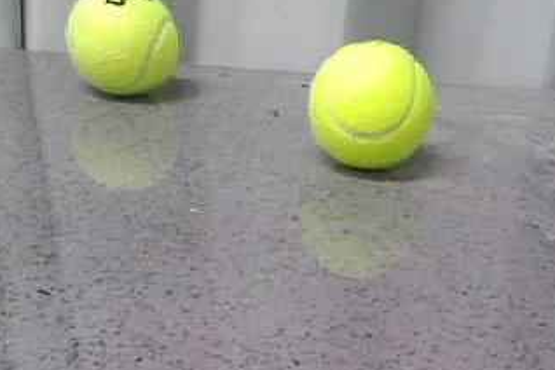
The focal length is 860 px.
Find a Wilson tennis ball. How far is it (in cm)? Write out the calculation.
Location: (123, 32)
Edges: (67, 39), (178, 39)
Size in the image = 178 - 67 = 111 px
Physical size ~ 6.6 cm
Depth = focal length * physical size / size in the image = 860 * 6.6 / 111 = 51.1 cm
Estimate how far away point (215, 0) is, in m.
0.638
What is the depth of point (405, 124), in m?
0.438
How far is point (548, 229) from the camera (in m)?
0.420
